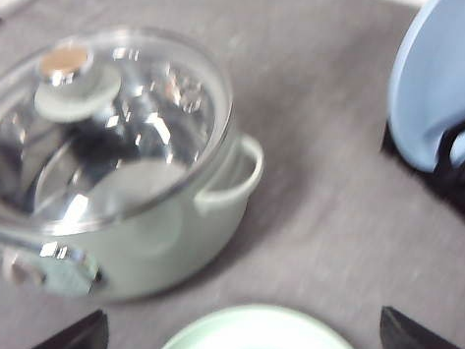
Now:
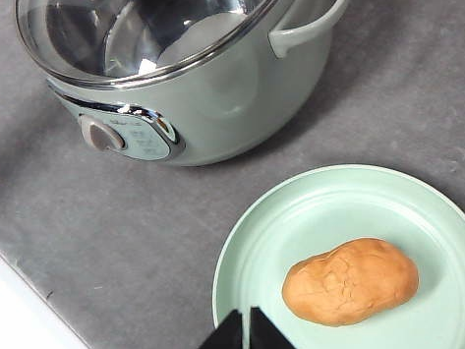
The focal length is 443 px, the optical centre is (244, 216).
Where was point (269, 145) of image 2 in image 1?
[189, 283]
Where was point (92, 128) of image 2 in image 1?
[13, 266]
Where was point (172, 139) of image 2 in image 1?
[94, 278]
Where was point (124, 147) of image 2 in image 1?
[43, 283]
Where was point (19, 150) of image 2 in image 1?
out of view
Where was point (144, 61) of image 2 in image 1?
[75, 196]
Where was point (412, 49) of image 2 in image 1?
[315, 208]
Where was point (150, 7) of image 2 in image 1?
[88, 149]
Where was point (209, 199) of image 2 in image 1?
[126, 333]
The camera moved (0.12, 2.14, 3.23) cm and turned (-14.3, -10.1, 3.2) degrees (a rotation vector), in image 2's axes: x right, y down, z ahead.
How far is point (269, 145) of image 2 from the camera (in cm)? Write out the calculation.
In image 1: (189, 283)
Lens distortion: small
Without the rotation = (189, 283) rotated by (14.3, 10.1, -3.2) degrees = (269, 172)
Parallax in y = 172 - 145 = 27 px
Pixels from centre = 172 - 216 = -44 px
Depth = (focal length * move down - pixels from centre * move ahead) / parallax = (443 * 2.14 - (-44) * 3.23) / 27 = (948.02 - (-142.12)) / 27 = 1090.14 / 27 = 40.4 cm
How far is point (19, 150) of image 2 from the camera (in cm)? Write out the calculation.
In image 1: out of view, so can't triangulate
Estimated depth: about 49.8 cm
